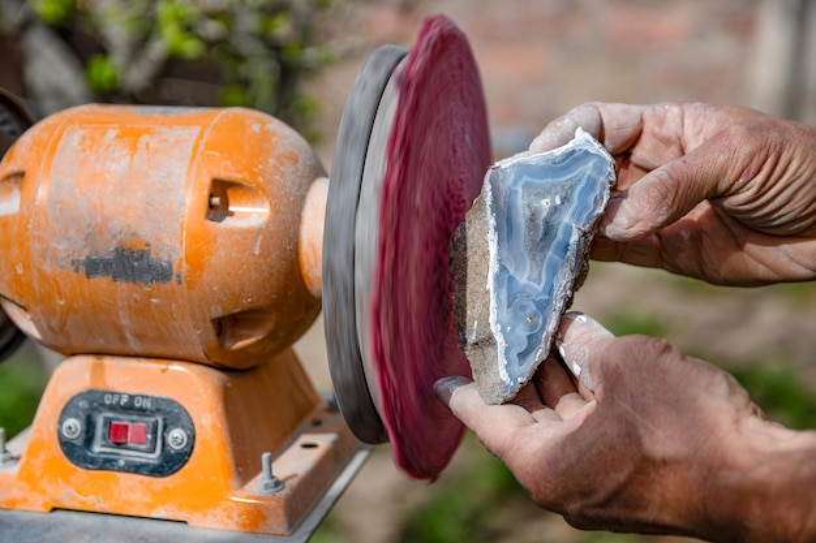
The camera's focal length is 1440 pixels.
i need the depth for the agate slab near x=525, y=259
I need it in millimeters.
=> 599 millimeters
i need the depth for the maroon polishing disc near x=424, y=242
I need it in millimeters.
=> 602 millimeters
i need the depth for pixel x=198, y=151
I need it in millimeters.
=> 616 millimeters
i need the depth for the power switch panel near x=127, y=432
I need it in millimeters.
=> 643 millimeters
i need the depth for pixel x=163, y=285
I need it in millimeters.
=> 610 millimeters
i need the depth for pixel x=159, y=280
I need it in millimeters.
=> 610 millimeters
